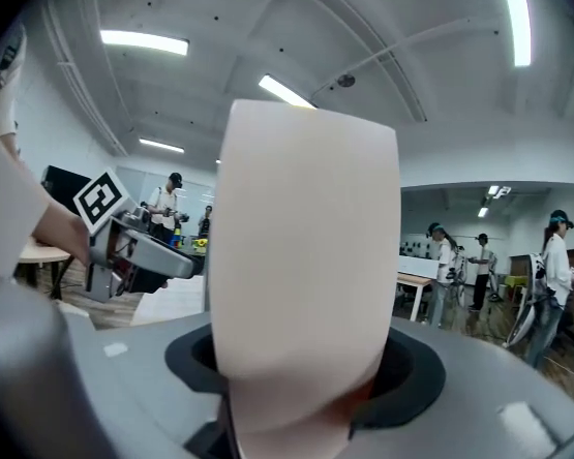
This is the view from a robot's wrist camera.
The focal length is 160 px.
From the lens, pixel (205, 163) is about 478.9 cm away.
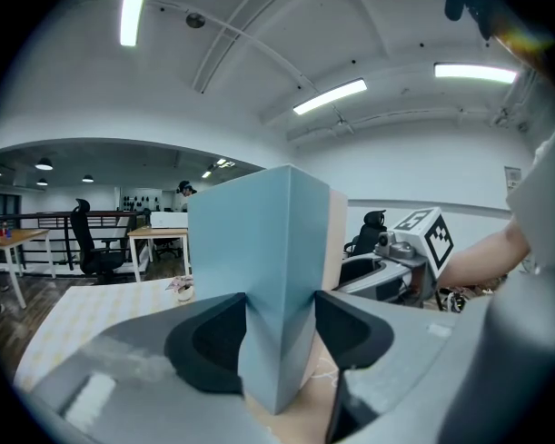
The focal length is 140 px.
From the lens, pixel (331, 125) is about 255.4 cm away.
